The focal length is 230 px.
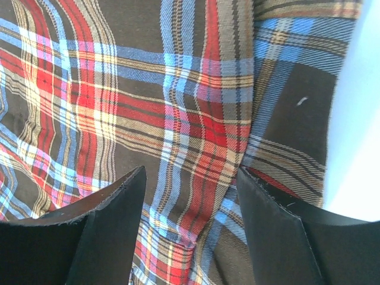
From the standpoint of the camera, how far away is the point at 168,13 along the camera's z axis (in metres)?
0.127

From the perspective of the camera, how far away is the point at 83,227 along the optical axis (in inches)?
2.54

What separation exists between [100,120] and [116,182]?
0.090 meters

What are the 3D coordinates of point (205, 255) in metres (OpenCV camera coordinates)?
(0.011, 0.086, 0.171)

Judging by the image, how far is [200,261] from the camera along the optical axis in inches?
6.90

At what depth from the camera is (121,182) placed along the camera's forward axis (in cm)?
11.2

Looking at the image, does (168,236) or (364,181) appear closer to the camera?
(364,181)

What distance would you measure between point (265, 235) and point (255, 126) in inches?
2.32

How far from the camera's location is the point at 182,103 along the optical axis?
14.7cm

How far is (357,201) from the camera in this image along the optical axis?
13.5 cm

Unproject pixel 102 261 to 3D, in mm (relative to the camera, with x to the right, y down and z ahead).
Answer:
(-30, 41, 77)

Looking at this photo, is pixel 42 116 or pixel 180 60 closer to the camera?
pixel 180 60

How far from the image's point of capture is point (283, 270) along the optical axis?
2.83 inches

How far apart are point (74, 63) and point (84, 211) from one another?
0.147 m

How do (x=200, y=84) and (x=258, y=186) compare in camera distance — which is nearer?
(x=258, y=186)

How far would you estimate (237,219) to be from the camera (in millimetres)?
152

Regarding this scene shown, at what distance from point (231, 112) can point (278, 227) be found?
70mm

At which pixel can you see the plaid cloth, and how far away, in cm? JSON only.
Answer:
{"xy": [196, 119], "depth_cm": 14.6}
